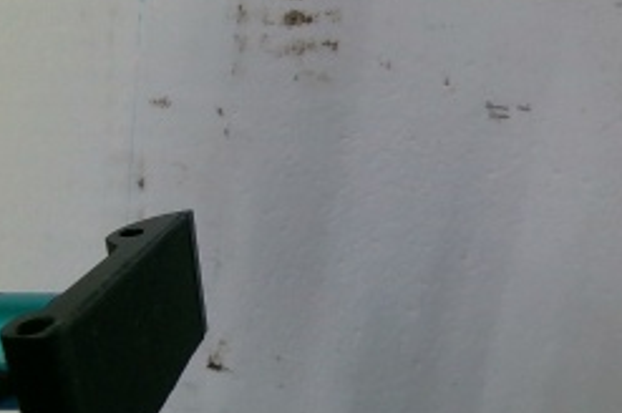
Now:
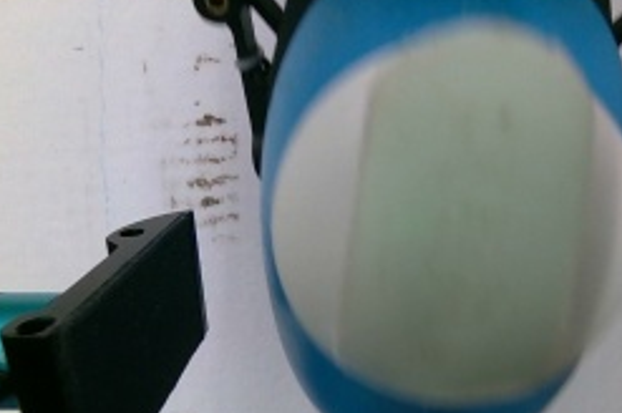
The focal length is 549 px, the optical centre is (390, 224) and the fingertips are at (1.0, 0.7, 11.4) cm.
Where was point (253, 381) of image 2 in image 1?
[326, 299]
